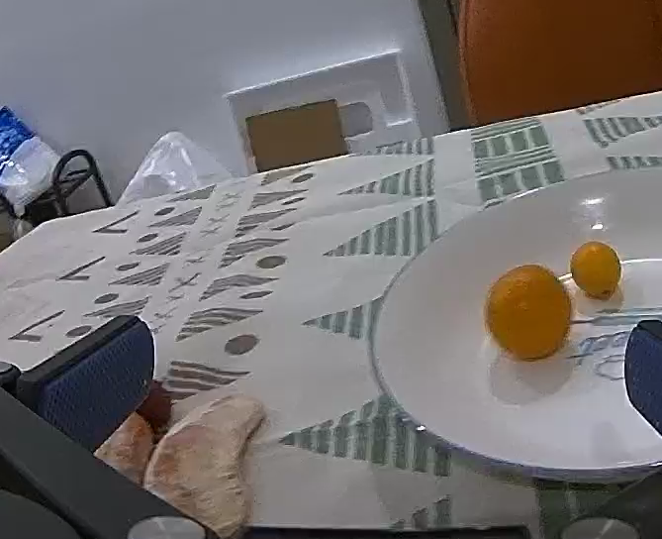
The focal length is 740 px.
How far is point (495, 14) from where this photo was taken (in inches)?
27.98

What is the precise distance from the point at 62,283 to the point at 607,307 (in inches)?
15.88

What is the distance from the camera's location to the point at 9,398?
0.279 feet

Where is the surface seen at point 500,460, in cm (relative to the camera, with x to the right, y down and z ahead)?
(5.2, 6.1, 22.3)

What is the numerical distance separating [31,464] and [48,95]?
6.934 feet

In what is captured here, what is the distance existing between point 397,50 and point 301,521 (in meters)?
1.59

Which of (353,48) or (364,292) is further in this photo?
(353,48)

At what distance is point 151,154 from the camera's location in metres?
1.80

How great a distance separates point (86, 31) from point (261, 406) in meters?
1.78

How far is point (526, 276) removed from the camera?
30.0cm

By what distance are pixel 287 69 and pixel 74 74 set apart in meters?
0.62

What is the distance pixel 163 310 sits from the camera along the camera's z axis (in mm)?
455

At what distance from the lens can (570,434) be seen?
0.865ft

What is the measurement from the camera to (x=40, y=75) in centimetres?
194.7

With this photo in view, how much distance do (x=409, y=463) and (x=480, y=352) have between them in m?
0.07

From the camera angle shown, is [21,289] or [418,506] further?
[21,289]

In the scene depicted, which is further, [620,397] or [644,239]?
[644,239]

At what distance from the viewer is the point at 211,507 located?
11.00 inches

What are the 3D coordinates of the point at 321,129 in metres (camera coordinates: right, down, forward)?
(-0.025, -0.345, 1.806)

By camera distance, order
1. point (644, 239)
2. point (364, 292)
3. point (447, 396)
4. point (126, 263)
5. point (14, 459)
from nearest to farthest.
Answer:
point (14, 459)
point (447, 396)
point (644, 239)
point (364, 292)
point (126, 263)

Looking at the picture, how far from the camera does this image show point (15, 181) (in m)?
1.87

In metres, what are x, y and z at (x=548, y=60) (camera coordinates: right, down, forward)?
(0.226, -0.213, 0.721)

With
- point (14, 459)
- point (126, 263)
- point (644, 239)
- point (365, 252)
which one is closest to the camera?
point (14, 459)
